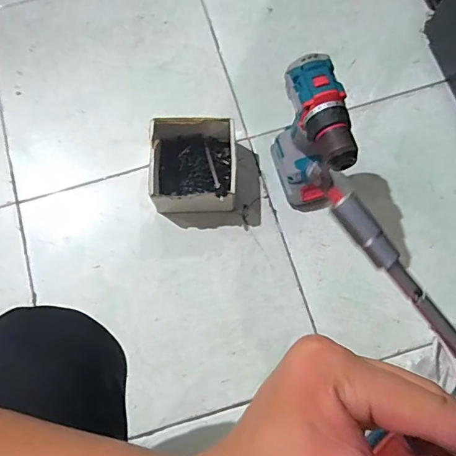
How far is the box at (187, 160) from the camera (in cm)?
70.1
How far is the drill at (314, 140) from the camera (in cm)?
61.7
